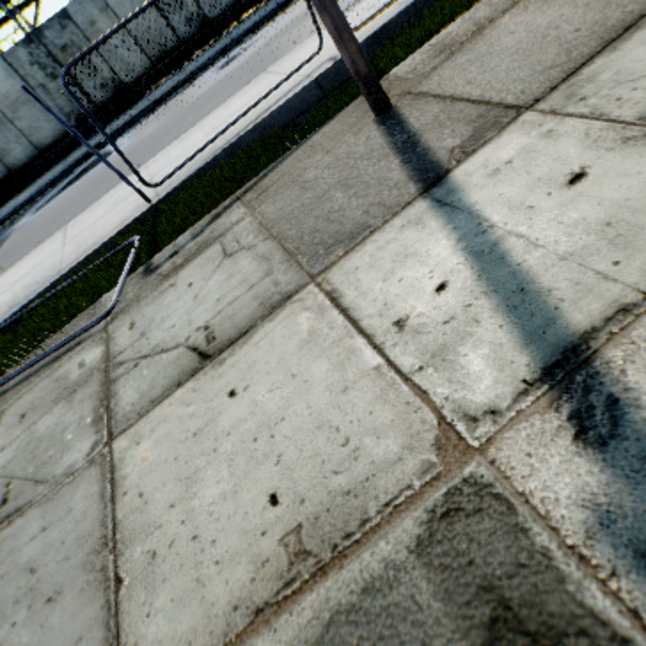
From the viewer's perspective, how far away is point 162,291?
18.6ft

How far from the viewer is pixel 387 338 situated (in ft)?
10.6

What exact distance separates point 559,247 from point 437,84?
127 inches

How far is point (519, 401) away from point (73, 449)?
3409 millimetres

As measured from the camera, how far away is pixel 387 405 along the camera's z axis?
9.43ft

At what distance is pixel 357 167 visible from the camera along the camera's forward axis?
517cm

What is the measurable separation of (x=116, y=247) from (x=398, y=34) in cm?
513

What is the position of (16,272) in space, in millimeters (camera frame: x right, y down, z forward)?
(-5493, -928, 10253)

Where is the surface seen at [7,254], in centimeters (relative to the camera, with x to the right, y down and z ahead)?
(-733, -162, 1329)

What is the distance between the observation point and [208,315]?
15.5 feet

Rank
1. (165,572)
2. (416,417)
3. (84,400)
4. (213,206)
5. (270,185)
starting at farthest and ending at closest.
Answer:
1. (213,206)
2. (270,185)
3. (84,400)
4. (165,572)
5. (416,417)

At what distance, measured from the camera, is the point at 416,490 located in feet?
7.99

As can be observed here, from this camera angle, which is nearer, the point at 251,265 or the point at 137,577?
the point at 137,577

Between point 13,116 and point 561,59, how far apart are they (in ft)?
63.7

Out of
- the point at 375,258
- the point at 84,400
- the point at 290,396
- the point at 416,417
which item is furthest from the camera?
the point at 84,400

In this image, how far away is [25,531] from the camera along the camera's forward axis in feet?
12.9

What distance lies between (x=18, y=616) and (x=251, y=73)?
468 inches

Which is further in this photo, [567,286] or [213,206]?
[213,206]

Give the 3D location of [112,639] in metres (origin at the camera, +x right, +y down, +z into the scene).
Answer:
(-1.02, 1.53, 2.81)

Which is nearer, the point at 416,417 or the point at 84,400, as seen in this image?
the point at 416,417

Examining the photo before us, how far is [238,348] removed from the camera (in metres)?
4.08

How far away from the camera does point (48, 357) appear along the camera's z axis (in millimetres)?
6147

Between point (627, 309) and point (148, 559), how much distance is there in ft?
8.79
